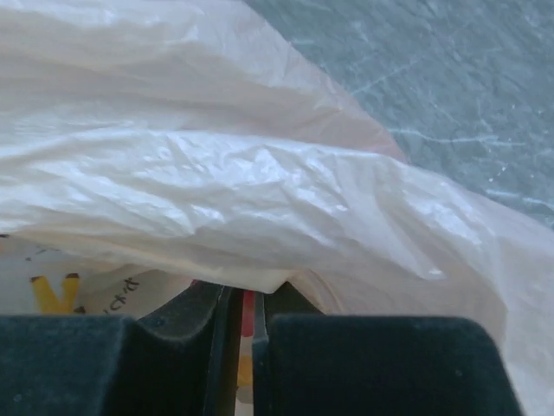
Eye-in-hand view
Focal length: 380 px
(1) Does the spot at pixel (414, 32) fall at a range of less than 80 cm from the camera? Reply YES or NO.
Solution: YES
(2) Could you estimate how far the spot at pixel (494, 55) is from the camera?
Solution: approximately 33.3 cm
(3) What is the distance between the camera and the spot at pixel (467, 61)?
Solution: approximately 32.8 cm
